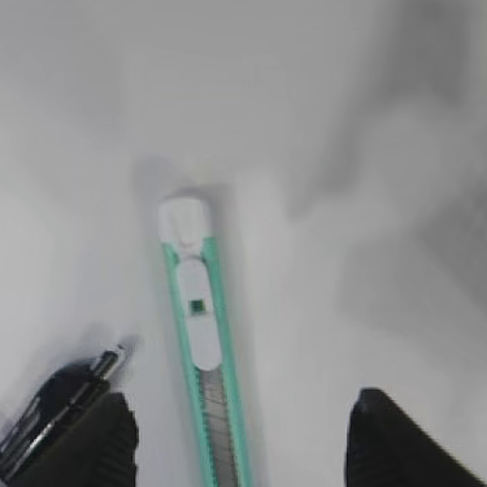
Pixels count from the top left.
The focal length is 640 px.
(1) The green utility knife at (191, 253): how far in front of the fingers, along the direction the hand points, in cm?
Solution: Roughly 6.5 cm ahead of the tips.
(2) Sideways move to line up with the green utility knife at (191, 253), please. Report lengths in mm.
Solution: Probably 12 mm to the left.
